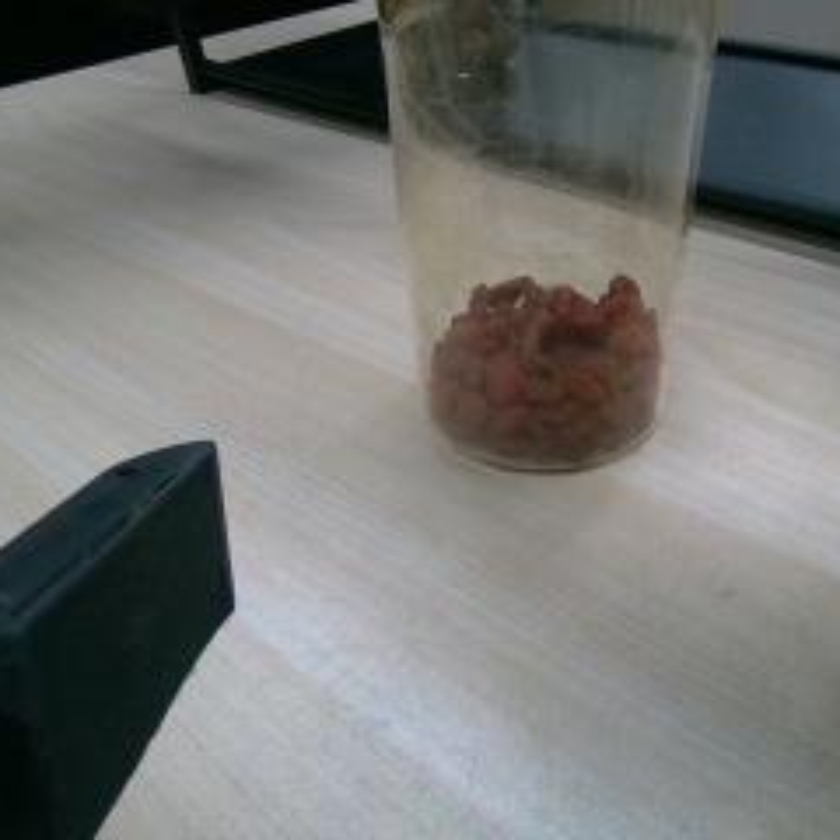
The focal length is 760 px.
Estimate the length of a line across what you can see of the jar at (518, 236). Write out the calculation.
True size ≈ 6.0 cm
Edge pixels: (407, 236), (687, 236)
Size in pixels = 687 - 407 = 280 px
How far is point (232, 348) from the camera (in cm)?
23.2
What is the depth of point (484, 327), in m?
0.17
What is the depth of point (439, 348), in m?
0.18
